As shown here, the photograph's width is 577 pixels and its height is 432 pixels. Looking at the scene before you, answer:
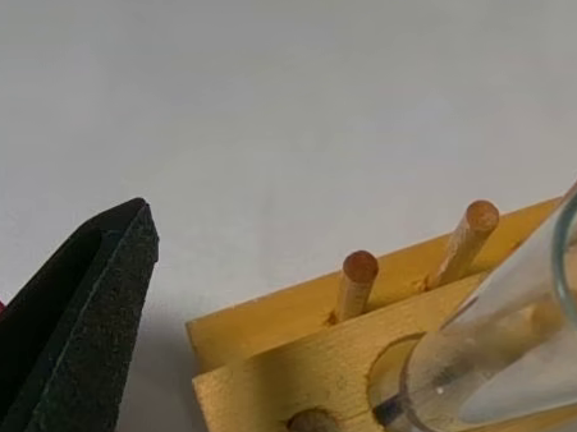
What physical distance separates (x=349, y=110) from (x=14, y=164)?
0.108m

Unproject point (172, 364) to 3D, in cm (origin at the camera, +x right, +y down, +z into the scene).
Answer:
(-3.4, 4.5, 25.2)

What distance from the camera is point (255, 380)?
0.160 metres

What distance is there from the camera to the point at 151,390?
24.9 cm

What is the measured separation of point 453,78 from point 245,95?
2.80 inches

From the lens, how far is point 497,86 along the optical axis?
11.05 inches

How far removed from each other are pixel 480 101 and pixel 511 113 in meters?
0.011

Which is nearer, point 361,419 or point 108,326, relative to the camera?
point 108,326

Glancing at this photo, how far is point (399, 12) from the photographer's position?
291 mm

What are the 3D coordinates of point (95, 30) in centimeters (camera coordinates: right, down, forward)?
(-6.3, -6.2, 29.1)

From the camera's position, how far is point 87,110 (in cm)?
28.1

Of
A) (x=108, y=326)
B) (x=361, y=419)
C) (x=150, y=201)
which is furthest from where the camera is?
(x=150, y=201)

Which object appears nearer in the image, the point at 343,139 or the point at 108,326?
the point at 108,326

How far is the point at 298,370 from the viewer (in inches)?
6.32

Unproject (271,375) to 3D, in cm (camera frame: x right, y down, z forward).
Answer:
(-0.3, 3.1, 16.0)

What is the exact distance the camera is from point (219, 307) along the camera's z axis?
10.11 inches

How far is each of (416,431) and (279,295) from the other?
95 millimetres

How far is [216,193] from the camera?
270 millimetres

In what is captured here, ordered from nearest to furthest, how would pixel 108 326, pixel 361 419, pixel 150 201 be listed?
pixel 108 326 < pixel 361 419 < pixel 150 201

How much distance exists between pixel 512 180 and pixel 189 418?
0.417 ft

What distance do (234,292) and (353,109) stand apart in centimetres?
7.3

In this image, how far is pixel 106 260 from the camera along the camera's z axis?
0.108 metres
